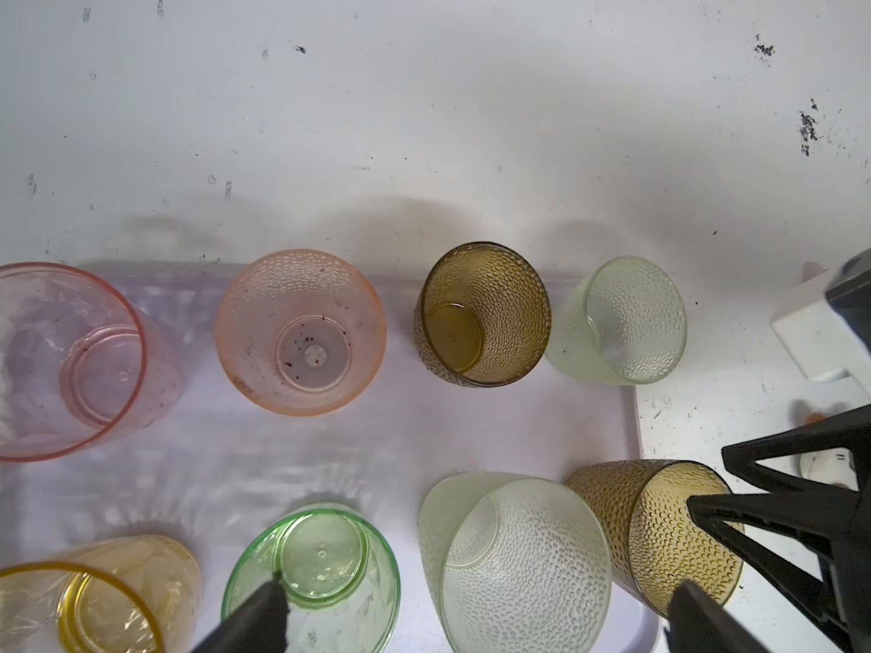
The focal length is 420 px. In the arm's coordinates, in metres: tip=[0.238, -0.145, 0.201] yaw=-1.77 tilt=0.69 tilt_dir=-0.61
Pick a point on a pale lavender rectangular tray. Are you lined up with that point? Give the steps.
Pale lavender rectangular tray: pixel (208, 475)
Where the gripper would land if it went straight down: (377, 493)
Error right in the picture ≈ -0.096 m
Error up in the picture ≈ 0.013 m
Picture right, in the arm's axes = (cos(yaw), sin(yaw)) = (cos(-1.77), sin(-1.77)) = (-0.198, -0.980)
Picture up, in the arm's axes = (-sin(yaw), cos(yaw)) = (0.980, -0.198)
Move = error right * picture right + error up * picture up = -0.096 * (-0.198, -0.980) + 0.013 * (0.980, -0.198) = (0.032, 0.092) m
Goal = tip + move = (0.238, -0.145) + (0.032, 0.092) = (0.270, -0.053) m
Length of the move = sqrt(0.032^2 + 0.092^2) = 0.097 m
Lined up (within 0.02 m)? 0.097 >= 0.02, so no
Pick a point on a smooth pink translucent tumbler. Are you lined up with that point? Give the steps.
Smooth pink translucent tumbler: pixel (45, 371)
Where the gripper would land if it went straight down: (377, 493)
Error right in the picture ≈ -0.172 m
Error up in the picture ≈ 0.066 m
Picture right, in the arm's axes = (cos(yaw), sin(yaw)) = (cos(-1.77), sin(-1.77)) = (-0.198, -0.980)
Picture up, in the arm's axes = (-sin(yaw), cos(yaw)) = (0.980, -0.198)
Move = error right * picture right + error up * picture up = -0.172 * (-0.198, -0.980) + 0.066 * (0.980, -0.198) = (0.099, 0.155) m
Goal = tip + move = (0.238, -0.145) + (0.099, 0.155) = (0.337, 0.010) m
Length of the move = sqrt(0.099^2 + 0.155^2) = 0.184 m
Lined up (within 0.02 m)? 0.184 >= 0.02, so no
